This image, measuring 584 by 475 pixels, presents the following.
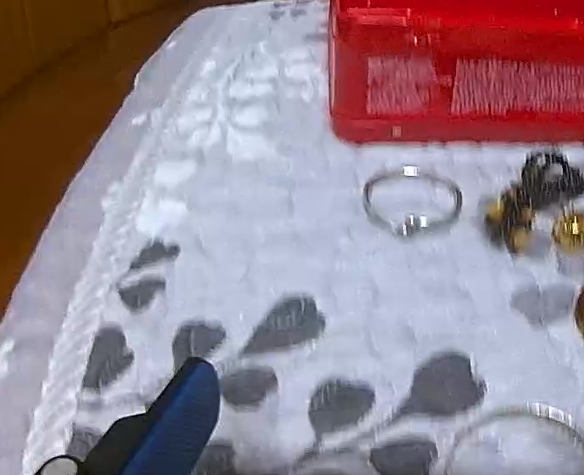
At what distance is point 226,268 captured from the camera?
0.687ft

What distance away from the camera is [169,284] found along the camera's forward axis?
0.205 meters

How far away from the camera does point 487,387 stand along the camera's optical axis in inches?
6.22

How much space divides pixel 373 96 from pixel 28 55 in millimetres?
1574

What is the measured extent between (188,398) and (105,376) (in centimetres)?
8.7

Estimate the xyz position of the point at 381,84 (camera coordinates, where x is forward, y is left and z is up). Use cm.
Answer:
(24.7, -4.2, 7.5)

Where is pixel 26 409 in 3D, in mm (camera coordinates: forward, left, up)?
(163, 99, -61)

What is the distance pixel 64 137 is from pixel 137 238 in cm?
121.1

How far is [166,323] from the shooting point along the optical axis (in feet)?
0.622

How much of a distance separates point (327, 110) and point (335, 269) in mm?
128

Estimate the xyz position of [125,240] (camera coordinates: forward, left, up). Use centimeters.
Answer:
(22.5, 7.5, -0.2)

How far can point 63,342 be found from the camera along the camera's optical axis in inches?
7.27

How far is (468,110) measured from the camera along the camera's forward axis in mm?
252

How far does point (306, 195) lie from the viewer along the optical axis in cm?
24.1

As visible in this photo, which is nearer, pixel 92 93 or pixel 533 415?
pixel 533 415

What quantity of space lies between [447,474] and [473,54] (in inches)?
7.50

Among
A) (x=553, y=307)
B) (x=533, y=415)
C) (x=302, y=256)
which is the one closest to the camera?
(x=533, y=415)

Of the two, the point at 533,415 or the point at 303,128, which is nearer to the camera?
the point at 533,415

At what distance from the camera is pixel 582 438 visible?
0.138 m

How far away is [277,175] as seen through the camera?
25.3 centimetres

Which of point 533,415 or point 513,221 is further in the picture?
point 513,221

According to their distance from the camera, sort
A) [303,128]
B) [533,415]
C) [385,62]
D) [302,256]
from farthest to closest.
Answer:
[303,128]
[385,62]
[302,256]
[533,415]

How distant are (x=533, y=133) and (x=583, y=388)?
0.158 m
